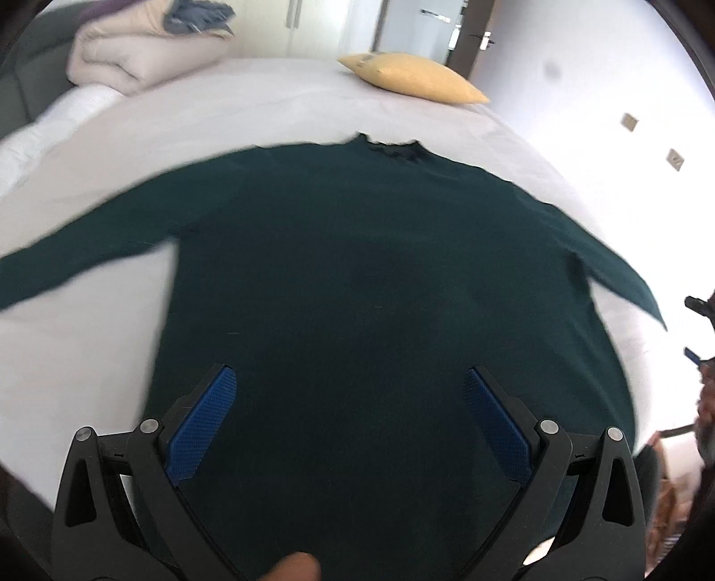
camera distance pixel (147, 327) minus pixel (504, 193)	-0.246 m.
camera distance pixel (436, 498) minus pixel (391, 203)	-0.193 m.
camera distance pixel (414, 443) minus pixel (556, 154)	-1.213 m.
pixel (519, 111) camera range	1.646 m.
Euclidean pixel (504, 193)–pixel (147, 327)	0.596 m.
